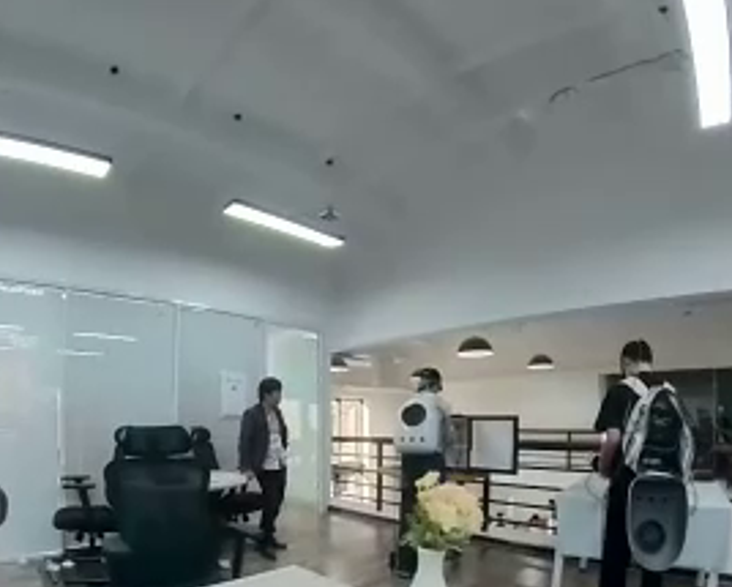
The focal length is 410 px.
What's the straight distance from the point at x=181, y=571 over to the point at x=47, y=225 in m? Reply in plain English.
~3.19 meters
The point at x=233, y=386 and the point at x=4, y=413: distance in m? Reply in plain English.
approx 2.21 meters
Find the distance between the point at x=233, y=386 and the camera. Measure in m. Reply in plain English.
The depth is 4.03 meters.
How far away from the viewer does the point at x=107, y=252 sit in m? Reply in plain English.
Roughly 3.40 meters from the viewpoint.
